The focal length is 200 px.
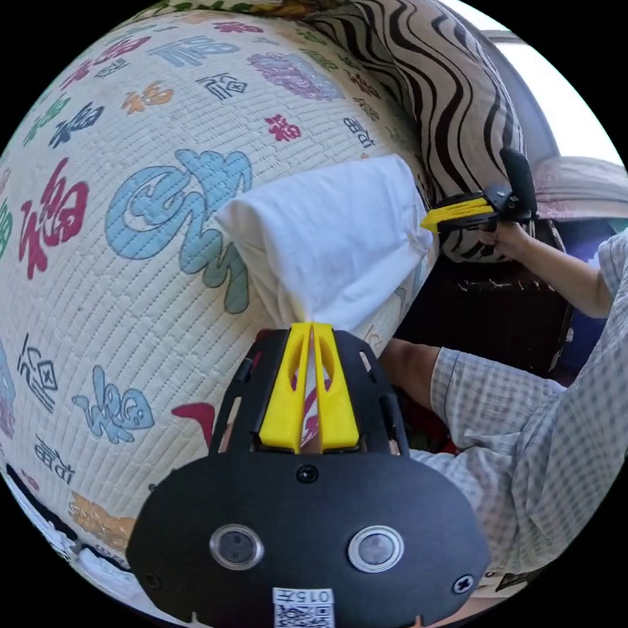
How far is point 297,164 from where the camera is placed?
7.14 inches

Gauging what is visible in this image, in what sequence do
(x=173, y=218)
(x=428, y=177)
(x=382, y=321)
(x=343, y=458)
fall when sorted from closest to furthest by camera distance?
(x=343, y=458)
(x=173, y=218)
(x=382, y=321)
(x=428, y=177)

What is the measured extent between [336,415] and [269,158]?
0.745 feet

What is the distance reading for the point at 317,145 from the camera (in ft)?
0.63

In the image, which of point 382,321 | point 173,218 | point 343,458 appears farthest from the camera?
point 382,321

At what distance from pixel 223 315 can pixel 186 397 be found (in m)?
0.08

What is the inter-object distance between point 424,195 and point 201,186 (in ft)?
1.51

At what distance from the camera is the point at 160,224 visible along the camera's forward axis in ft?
0.40

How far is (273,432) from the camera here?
2.44 inches

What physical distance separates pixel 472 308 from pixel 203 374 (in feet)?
2.14

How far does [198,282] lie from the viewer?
0.475 ft

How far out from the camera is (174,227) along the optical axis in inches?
5.04

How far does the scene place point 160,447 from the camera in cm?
12.4

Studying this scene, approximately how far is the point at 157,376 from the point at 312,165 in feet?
0.88

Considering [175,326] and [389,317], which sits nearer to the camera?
[175,326]

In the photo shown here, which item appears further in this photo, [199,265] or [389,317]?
[389,317]

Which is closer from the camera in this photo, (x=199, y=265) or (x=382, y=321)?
(x=199, y=265)

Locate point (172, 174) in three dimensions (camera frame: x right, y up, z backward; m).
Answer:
(-0.122, 0.122, -0.118)

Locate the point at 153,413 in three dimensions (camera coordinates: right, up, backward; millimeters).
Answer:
(-140, -86, -124)

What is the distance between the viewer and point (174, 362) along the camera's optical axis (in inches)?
5.35

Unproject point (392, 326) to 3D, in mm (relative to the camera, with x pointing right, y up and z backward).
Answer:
(124, -20, -299)

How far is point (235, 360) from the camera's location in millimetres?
167

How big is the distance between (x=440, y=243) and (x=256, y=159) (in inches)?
19.33
